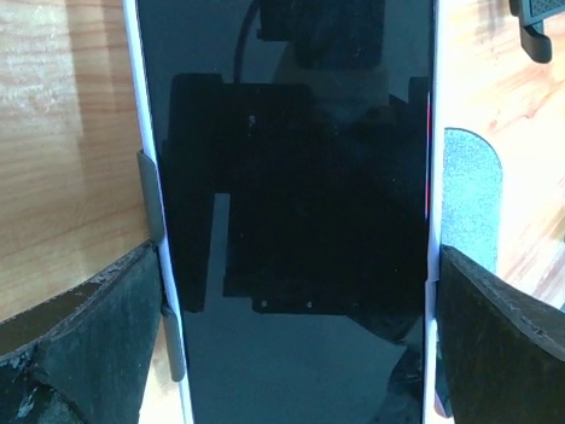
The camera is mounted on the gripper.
What is the direct line distance between the surface at (69, 139) and the surface at (551, 295)? No need to be exact. Tell me briefly. Roughly 50 cm in a straight line.
For the surface at (551, 295) and the surface at (33, 79), which is farther from the camera? Tell me briefly. My answer is the surface at (551, 295).
Is it the surface at (89, 323) or the surface at (262, 307) that's closer to the camera? Tell me briefly. The surface at (89, 323) sits closer.
